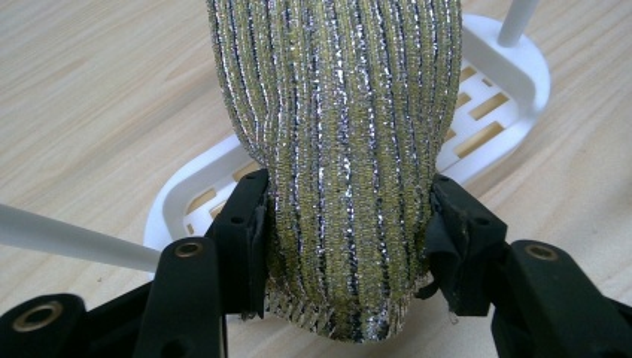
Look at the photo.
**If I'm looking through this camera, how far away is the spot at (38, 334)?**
4.9 cm

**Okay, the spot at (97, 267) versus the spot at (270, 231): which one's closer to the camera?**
The spot at (270, 231)

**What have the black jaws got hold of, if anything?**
A glittery striped item

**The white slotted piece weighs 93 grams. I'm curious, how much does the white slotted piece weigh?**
The white slotted piece weighs 93 grams.

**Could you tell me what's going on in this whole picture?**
Two black gripper fingers are holding a glittery, ribbed item with gold, silver and dark stripes. Behind it is a white plastic rack with rectangular slots and thin posts. It all sits over a pale wood-grain surface.

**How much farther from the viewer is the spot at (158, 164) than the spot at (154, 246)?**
4.6 cm

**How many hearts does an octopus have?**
Three hearts

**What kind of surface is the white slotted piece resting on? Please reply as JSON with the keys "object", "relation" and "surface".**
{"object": "white slotted piece", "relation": "on", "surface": "light wood-grain surface"}

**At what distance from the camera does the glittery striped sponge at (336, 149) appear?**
7.7 cm

